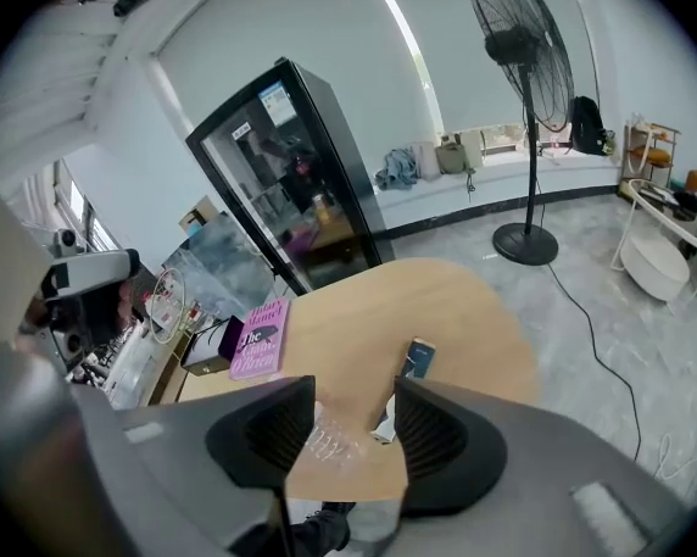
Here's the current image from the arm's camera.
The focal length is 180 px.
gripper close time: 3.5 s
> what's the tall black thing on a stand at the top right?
It's a pedestal fan.
> From the camera's point of view, which is nearer: point x=200, y=171 or the black fridge near x=293, y=171? Answer in a sentence.
The black fridge near x=293, y=171 is nearer.
> What is the depth value of the point near x=418, y=357? Tell me briefly.
26.8 centimetres from the camera.
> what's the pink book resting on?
The pink book is on the wooden table.
> Where along the depth axis is point x=403, y=207, counting from the camera? Tell me briefly.
Somewhere near 126.6 centimetres.
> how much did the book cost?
Can't tell from the photo.
> distance from camera to the point near x=330, y=443? Tell me briefly.
Roughly 24.2 centimetres.
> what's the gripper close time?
The gripper close time is 3.5 s.
